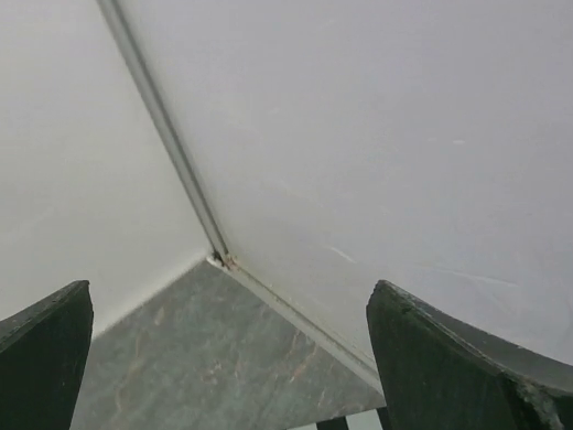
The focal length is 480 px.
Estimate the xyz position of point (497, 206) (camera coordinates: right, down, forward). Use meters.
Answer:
(0.145, -0.005, 0.349)

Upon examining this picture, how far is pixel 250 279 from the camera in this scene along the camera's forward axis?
81.9cm

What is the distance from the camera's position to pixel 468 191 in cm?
36.1

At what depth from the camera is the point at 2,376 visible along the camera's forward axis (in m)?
0.084

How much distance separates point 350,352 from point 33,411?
598 millimetres

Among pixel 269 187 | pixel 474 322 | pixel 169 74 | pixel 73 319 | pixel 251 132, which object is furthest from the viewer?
pixel 169 74

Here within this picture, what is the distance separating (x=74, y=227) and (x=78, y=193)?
0.189ft

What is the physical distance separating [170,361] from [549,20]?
64.7 centimetres

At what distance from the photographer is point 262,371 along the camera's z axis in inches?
26.28

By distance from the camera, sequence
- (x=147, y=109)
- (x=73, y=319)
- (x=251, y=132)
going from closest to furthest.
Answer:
(x=73, y=319) → (x=251, y=132) → (x=147, y=109)

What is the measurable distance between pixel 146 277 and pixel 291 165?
1.451 feet

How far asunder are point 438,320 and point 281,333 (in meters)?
0.621

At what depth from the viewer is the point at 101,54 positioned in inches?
26.99

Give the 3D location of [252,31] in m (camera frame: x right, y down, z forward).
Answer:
(-0.033, -0.172, 0.454)

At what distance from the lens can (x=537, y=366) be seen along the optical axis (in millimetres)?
86

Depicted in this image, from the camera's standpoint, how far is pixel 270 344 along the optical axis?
0.701 m

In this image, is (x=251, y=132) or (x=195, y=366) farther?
(x=195, y=366)

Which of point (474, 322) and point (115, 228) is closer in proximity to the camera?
point (474, 322)

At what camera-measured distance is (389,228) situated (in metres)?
0.467

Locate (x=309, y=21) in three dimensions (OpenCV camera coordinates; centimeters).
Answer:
(1.7, -15.3, 38.8)

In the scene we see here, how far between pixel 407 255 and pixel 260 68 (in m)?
0.231

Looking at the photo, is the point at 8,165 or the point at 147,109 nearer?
the point at 8,165

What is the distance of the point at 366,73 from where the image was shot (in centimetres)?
37.3
